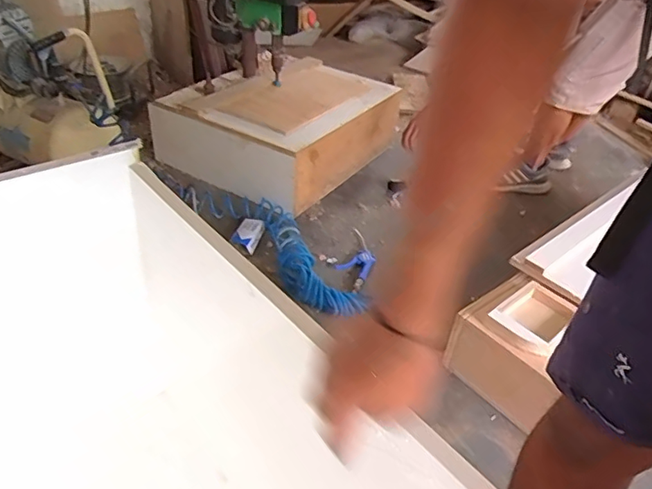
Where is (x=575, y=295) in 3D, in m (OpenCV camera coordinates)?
(0.525, 0.107, 1.095)

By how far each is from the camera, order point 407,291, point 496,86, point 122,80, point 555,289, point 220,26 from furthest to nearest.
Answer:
point 122,80, point 220,26, point 407,291, point 555,289, point 496,86

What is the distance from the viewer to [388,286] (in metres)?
1.384

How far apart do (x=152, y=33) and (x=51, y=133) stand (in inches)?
39.98

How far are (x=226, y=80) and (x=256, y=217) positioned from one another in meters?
0.600

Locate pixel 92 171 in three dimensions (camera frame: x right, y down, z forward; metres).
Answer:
(-0.309, -0.097, 0.688)

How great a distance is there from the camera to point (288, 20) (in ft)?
5.452

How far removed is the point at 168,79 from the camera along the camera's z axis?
2401 mm

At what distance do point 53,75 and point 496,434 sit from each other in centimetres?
140.1

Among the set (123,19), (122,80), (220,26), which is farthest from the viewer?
(123,19)

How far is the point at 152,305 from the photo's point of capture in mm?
903

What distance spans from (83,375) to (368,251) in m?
0.858

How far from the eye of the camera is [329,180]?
171.6 cm

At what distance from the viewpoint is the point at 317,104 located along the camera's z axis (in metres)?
1.753

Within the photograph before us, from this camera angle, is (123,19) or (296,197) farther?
(123,19)

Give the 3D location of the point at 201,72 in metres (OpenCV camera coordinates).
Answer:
(-0.526, -0.726, 2.191)

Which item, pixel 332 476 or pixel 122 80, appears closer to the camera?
pixel 332 476

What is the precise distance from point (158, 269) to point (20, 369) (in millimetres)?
251

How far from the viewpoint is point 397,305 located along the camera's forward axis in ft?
4.448

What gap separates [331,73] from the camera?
2054mm

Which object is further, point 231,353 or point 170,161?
point 170,161

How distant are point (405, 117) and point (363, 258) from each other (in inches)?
39.71

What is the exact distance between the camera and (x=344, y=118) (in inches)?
67.09
